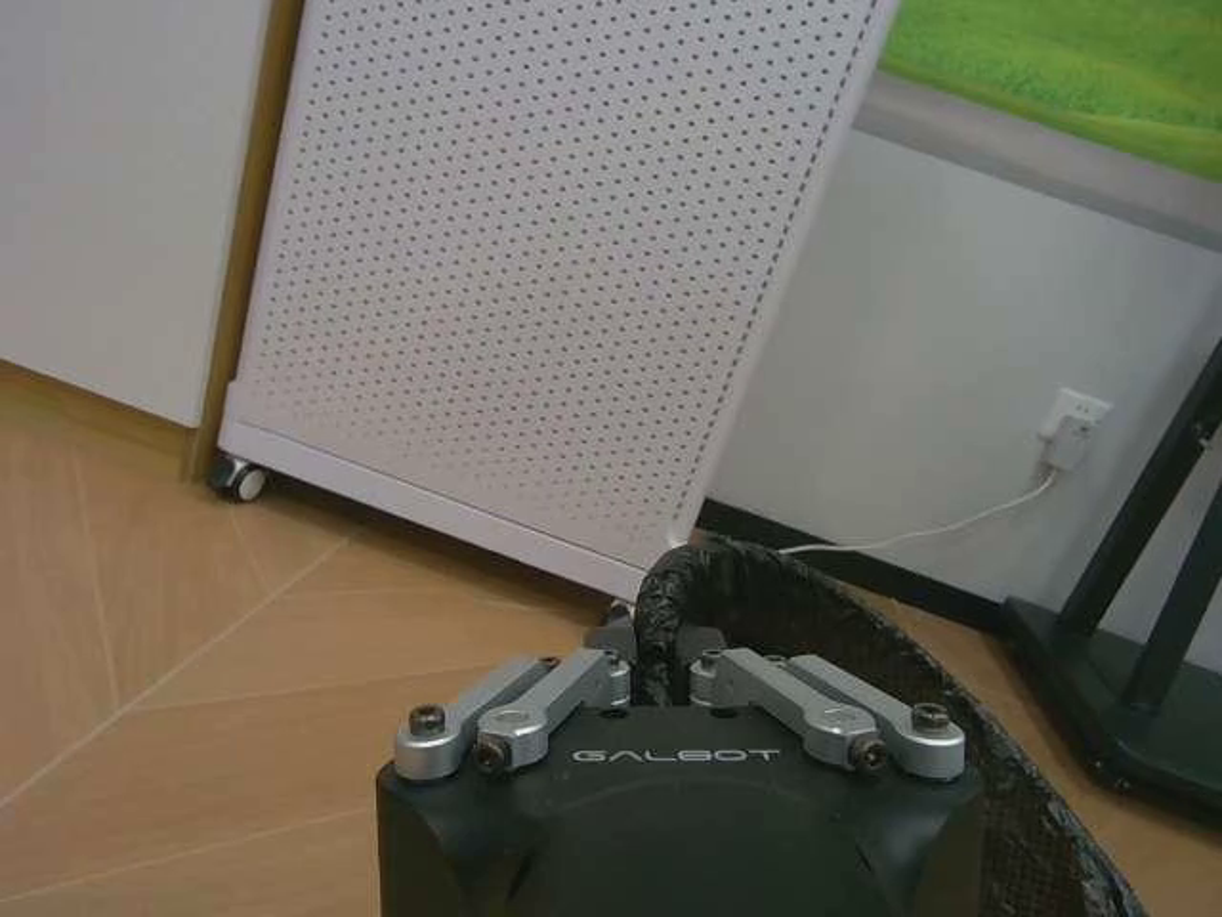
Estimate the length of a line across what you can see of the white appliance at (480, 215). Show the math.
True size ≈ 54.7 cm
Edges: (278, 154), (777, 305)
Size in the image = √((777 − 278)² + (305 − 154)²) = 521 px
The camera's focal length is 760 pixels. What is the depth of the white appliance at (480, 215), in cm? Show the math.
Depth = focal length × true size / size in the image = 760 × 54.7 / 521 = 79.8 cm
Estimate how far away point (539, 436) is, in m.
0.836
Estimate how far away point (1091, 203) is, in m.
1.128
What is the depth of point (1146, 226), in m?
1.126
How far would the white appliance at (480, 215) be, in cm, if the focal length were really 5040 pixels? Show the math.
Depth = focal length × true size / size in the image = 5040 × 54.7 / 521 = 529.2 cm
